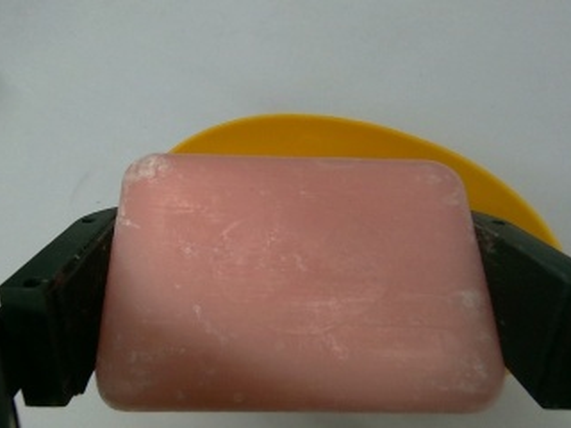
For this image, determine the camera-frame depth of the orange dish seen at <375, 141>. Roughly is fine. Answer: 13 centimeters
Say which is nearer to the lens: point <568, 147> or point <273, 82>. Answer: Point <568, 147>
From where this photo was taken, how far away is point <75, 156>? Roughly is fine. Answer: 22 centimeters
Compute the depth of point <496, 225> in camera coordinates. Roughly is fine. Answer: 9 centimeters
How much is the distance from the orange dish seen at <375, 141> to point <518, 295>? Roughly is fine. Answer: 7 centimeters
